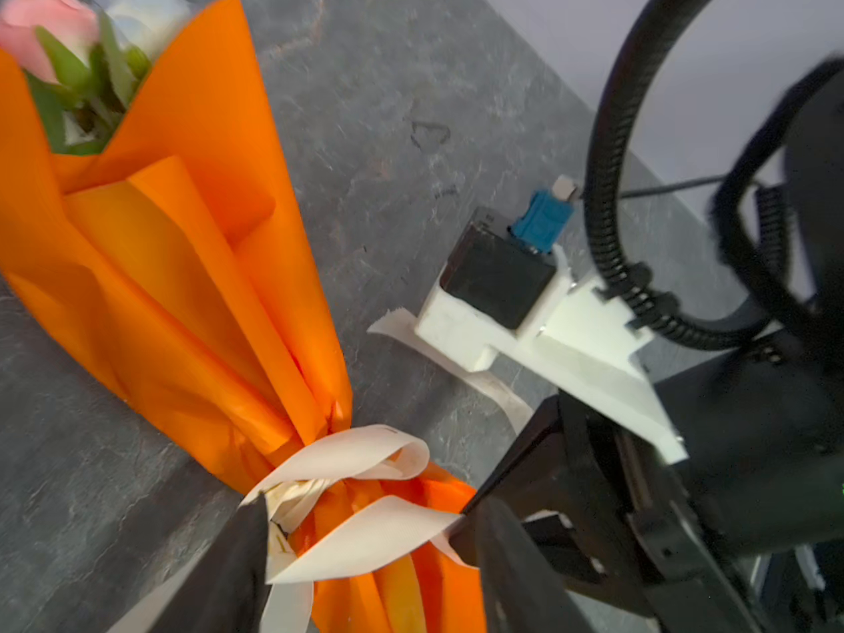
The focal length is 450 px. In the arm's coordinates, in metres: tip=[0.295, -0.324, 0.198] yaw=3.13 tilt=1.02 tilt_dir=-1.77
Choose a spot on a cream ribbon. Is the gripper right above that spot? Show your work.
Cream ribbon: pixel (392, 526)
Where the gripper would land: (260, 547)
Gap right in the picture ≈ 0.046 m
Gap up in the picture ≈ 0.007 m
Picture right, in the arm's axes = (cos(yaw), sin(yaw)) = (cos(3.13), sin(3.13)) = (-1.000, 0.012)
Picture up, in the arm's axes = (-sin(yaw), cos(yaw)) = (-0.012, -1.000)
Move = gap right · picture right + gap up · picture up = 0.046 · (-1.000, 0.012) + 0.007 · (-0.012, -1.000) = (-0.046, -0.006) m
New position = tip + move = (0.295, -0.324) + (-0.046, -0.006) = (0.249, -0.330) m
Length of the move = √((-0.046)² + (-0.006)²) = 0.046 m
Lined up (within 0.02 m)? 0.046 ≥ 0.02, so no
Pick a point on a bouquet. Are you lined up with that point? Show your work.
Bouquet: pixel (85, 126)
Where the gripper would land: (260, 547)
Gap right in the picture ≈ -0.132 m
Gap up in the picture ≈ 0.208 m
Picture right, in the arm's axes = (cos(yaw), sin(yaw)) = (cos(3.13), sin(3.13)) = (-1.000, 0.012)
Picture up, in the arm's axes = (-sin(yaw), cos(yaw)) = (-0.012, -1.000)
Move = gap right · picture right + gap up · picture up = -0.132 · (-1.000, 0.012) + 0.208 · (-0.012, -1.000) = (0.130, -0.210) m
New position = tip + move = (0.295, -0.324) + (0.130, -0.210) = (0.425, -0.534) m
Length of the move = √(0.130² + (-0.210)²) = 0.247 m
Lined up (within 0.02 m)? 0.247 ≥ 0.02, so no
